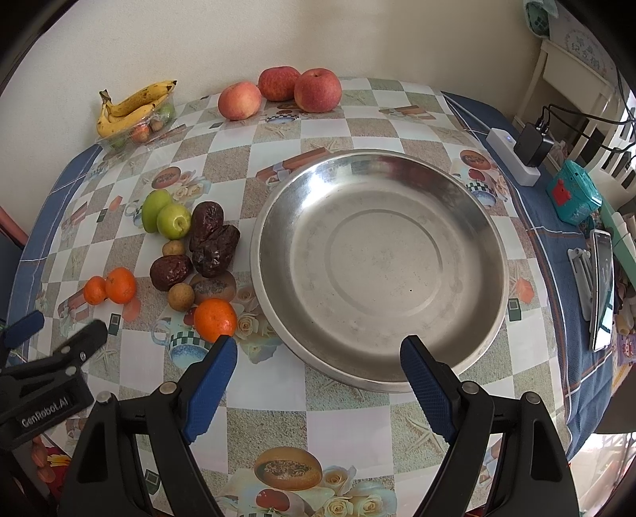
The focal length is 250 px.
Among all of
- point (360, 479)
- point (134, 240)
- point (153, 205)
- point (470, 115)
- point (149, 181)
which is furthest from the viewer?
point (470, 115)

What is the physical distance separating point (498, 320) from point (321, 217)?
191mm

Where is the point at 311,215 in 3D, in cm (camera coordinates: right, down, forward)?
(-0.6, -5.8, 24.1)

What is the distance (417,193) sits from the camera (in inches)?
9.63

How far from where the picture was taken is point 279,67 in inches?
12.33

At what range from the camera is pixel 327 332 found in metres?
0.195

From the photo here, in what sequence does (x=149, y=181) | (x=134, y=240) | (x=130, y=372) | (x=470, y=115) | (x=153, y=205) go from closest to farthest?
(x=130, y=372)
(x=153, y=205)
(x=134, y=240)
(x=149, y=181)
(x=470, y=115)

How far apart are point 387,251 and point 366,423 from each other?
15.4cm

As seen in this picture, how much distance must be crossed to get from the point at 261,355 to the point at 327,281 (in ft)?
0.277

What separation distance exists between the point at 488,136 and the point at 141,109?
0.650m

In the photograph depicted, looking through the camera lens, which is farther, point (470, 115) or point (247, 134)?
point (470, 115)

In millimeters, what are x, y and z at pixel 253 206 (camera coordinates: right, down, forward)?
(-69, -72, 253)

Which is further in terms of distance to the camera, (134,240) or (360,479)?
(134,240)

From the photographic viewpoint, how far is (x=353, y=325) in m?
0.197

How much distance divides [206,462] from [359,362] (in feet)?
0.524

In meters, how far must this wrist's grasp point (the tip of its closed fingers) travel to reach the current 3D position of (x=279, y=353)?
0.074

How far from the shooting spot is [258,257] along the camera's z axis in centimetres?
19.0

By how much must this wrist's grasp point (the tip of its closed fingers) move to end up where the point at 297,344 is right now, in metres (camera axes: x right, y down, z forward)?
(-0.014, 0.011, 0.031)

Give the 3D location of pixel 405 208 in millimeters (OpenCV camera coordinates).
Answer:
(94, -69, 243)

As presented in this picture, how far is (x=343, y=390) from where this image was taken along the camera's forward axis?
0.176m

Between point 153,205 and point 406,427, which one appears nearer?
point 406,427

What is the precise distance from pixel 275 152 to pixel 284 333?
0.229m

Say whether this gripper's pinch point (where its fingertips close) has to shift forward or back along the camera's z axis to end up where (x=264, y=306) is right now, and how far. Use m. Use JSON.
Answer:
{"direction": "forward", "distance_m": 0.044}

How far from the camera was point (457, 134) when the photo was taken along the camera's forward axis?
0.973ft

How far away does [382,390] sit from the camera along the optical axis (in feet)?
0.478

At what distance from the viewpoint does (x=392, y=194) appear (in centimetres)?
25.0

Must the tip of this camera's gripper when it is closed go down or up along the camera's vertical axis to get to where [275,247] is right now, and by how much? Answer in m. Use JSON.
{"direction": "up", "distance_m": 0.059}
